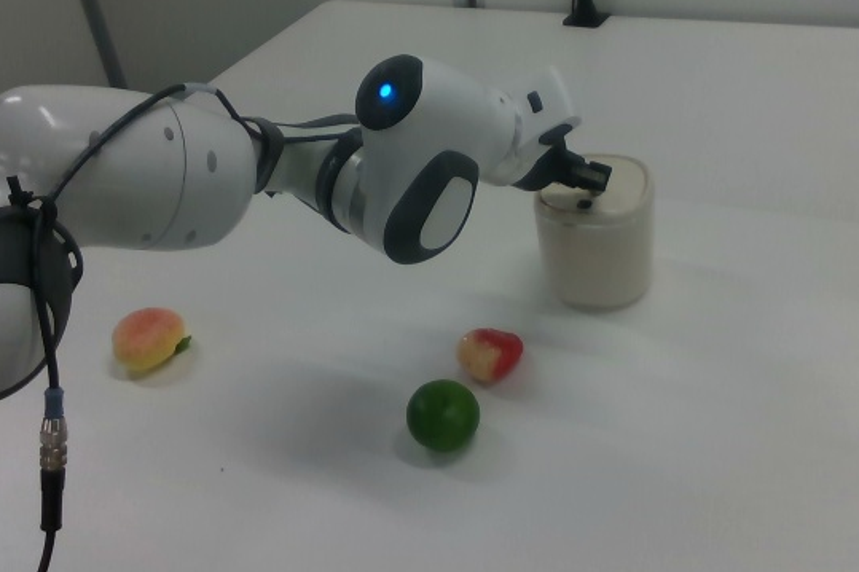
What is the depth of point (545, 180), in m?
0.949
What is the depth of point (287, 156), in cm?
85.2
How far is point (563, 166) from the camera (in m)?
0.952
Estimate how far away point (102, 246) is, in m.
0.646
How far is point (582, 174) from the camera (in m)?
0.972
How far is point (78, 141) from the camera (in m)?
0.598
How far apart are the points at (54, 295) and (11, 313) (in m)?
0.032
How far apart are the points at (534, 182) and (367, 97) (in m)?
0.215
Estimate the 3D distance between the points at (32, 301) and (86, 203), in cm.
8.5
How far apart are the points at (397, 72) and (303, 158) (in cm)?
13.1
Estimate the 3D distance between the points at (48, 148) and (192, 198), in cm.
9.7
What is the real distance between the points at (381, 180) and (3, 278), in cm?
34.7
